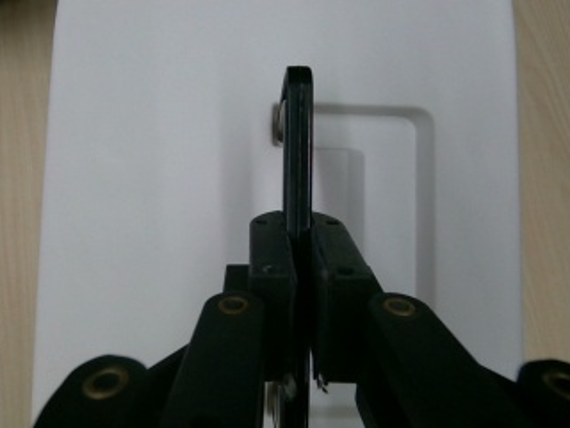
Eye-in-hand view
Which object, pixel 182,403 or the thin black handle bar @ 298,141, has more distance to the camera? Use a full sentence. Comparing pixel 182,403 with the thin black handle bar @ 298,141, the object at greater depth is the thin black handle bar @ 298,141.
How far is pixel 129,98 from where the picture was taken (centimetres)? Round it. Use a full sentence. The depth at pixel 129,98 is 16 centimetres.
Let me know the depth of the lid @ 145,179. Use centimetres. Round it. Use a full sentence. From where the picture was taken, the lid @ 145,179 is about 16 centimetres away.
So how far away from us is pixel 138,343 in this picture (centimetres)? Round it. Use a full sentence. The z-distance from the camera to pixel 138,343 is 16 centimetres.
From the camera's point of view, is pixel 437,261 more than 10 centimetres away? yes
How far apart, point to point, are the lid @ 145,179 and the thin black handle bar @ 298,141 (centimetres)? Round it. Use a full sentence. As the crow flies, the lid @ 145,179 to the thin black handle bar @ 298,141 is 9 centimetres.
